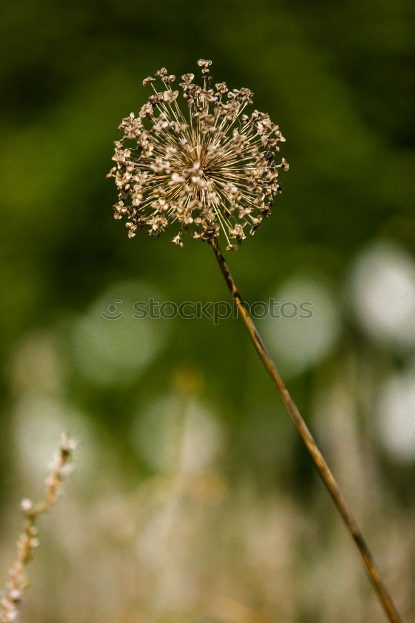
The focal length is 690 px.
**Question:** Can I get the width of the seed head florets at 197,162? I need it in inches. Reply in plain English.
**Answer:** Width-wise, the seed head florets at 197,162 comes in at 3.1 in.

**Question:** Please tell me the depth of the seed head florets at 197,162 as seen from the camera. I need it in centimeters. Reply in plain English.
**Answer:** The seed head florets at 197,162 appears at a camera distance of 32.8 cm.

